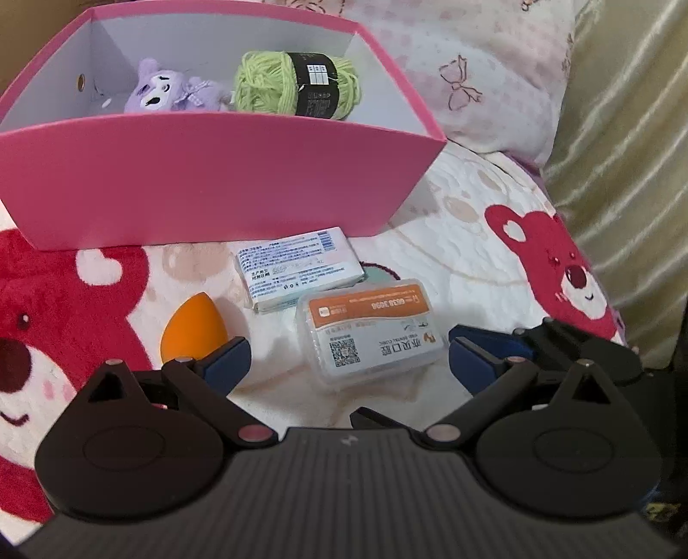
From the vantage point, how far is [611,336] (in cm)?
31.7

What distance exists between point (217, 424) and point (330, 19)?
0.344 m

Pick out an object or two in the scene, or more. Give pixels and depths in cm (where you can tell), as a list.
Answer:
- purple plush [161, 91]: 21.7 cm
- white tissue pack [296, 268]: 20.7 cm
- shiny beige curtain [624, 129]
- orange sponge [196, 331]: 15.3 cm
- orange label [372, 328]: 19.0 cm
- green yarn ball [296, 85]: 24.6 cm

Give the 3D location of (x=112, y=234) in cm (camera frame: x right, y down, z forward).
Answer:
(-15.5, -2.1, 16.9)

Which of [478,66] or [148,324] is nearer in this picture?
[148,324]

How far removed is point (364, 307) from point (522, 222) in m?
0.282

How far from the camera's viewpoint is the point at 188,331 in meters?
0.151

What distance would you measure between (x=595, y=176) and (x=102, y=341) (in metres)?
0.942

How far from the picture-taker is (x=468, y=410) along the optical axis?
0.222ft

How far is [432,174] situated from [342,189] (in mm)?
184

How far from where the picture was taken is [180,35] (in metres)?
0.218

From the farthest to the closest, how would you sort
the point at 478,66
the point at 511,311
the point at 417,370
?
the point at 478,66
the point at 511,311
the point at 417,370

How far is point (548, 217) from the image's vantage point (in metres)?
0.396

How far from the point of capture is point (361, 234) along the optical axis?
0.261 meters

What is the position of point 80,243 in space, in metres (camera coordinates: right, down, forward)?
(-0.183, -0.016, 0.163)

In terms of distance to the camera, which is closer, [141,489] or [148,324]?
[141,489]

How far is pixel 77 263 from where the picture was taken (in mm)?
164

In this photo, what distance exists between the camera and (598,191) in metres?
0.596
